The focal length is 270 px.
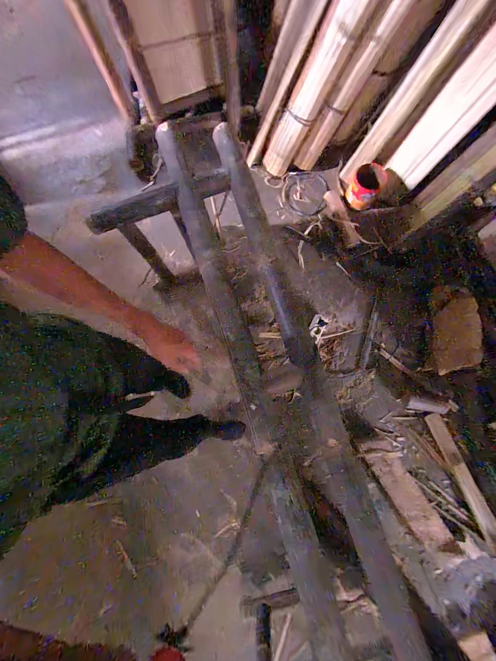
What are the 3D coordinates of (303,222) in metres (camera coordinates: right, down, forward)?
(0.283, -0.548, 1.377)

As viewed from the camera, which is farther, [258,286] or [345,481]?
[258,286]

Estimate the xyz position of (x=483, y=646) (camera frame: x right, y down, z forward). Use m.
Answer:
(0.891, 1.195, 1.022)

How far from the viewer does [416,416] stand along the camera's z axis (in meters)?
1.166

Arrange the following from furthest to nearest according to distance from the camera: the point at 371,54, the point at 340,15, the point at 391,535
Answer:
the point at 391,535 → the point at 371,54 → the point at 340,15

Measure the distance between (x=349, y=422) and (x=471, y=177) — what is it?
101.0 centimetres

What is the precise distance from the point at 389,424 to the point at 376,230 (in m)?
0.864

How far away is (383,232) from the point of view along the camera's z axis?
1.219m

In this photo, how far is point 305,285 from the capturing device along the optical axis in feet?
4.361

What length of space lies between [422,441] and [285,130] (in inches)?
58.41

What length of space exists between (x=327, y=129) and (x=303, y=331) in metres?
0.915

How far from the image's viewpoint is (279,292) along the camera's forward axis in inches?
52.50

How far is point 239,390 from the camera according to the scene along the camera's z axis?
1214 millimetres

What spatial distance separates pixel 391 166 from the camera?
48.89 inches

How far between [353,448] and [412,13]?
156.1cm

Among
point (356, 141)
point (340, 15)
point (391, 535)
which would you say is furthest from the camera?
point (356, 141)

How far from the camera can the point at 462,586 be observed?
3.589 ft

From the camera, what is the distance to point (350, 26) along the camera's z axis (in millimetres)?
913

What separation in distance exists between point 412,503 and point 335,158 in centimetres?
158.8

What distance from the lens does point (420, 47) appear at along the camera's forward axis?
0.975 m

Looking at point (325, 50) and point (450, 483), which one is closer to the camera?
point (325, 50)

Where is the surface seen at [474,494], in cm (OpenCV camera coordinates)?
(94.2, 68.2, 112.5)
